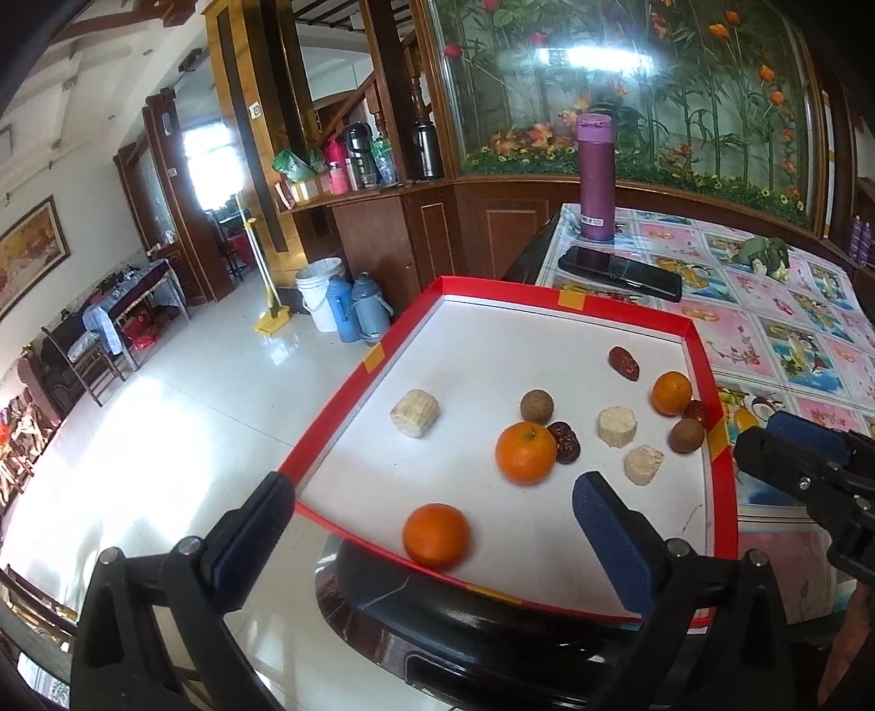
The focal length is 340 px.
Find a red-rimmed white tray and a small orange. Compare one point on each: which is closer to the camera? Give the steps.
Red-rimmed white tray: at (475, 342), depth ≈ 29.0 cm
Small orange: at (526, 448), depth ≈ 17.0 cm
Depths: 17.0 < 29.0
Closer: small orange
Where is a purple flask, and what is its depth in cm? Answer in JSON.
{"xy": [594, 127], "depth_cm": 36.6}
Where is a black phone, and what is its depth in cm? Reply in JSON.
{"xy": [594, 265], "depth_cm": 38.2}
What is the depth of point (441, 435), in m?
0.218
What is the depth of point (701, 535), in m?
0.134
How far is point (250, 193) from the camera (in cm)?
168.5
